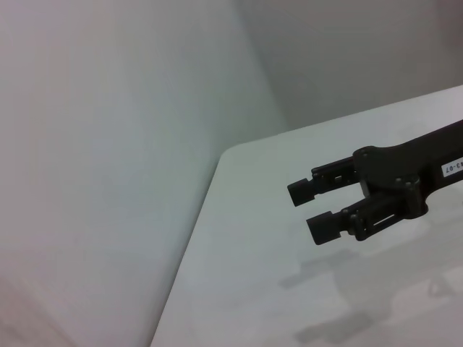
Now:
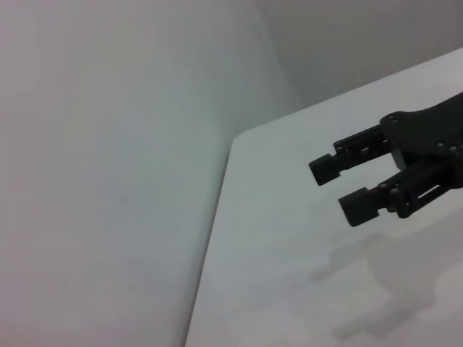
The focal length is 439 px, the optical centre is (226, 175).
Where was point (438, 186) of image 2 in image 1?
[393, 215]
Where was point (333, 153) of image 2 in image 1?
[310, 178]
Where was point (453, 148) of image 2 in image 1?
[408, 183]
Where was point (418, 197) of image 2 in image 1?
[374, 224]
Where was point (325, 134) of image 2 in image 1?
[308, 158]
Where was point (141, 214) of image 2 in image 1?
[128, 211]
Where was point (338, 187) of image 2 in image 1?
[312, 208]
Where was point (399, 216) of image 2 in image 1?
[357, 239]
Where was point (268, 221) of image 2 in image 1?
[245, 232]
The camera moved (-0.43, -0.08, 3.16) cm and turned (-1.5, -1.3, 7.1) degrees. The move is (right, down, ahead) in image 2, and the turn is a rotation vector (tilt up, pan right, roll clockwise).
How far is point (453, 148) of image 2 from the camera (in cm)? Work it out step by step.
Same point in image 1: (408, 183)
Lens distortion: small
Without the rotation = (408, 183) rotated by (1.5, 1.3, -7.1) degrees = (419, 148)
Disparity in x = 419 - 453 = -34 px
Pixels from centre = 419 - 226 = 193 px
Depth = (focal length * move right - pixels from centre * move ahead) / disparity = (439 * (-0.43) - 193 * 3.16) / (-34) = (-188.77 - 609.88) / (-34) = -798.65 / (-34) = 23.5 cm
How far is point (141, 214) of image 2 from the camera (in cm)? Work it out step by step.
Same point in image 1: (128, 211)
Lens distortion: small
Without the rotation = (128, 211) rotated by (1.5, 1.3, -7.1) degrees = (143, 210)
Disparity in y = 210 - 214 = -4 px, too small to triangulate
Depth ~ 38.8 cm
